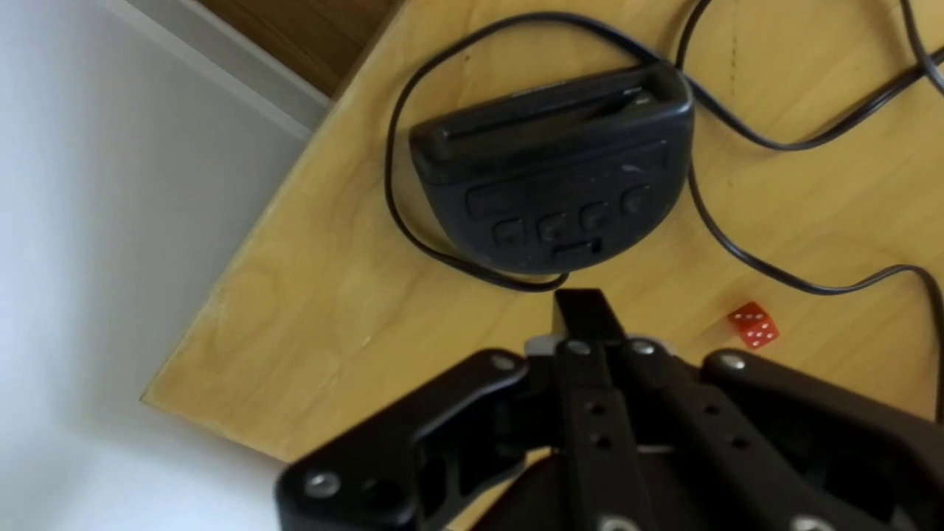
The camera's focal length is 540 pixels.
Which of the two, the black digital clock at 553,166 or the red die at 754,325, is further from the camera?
the red die
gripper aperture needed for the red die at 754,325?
0.018 metres
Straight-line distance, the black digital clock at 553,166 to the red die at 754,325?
0.145 metres
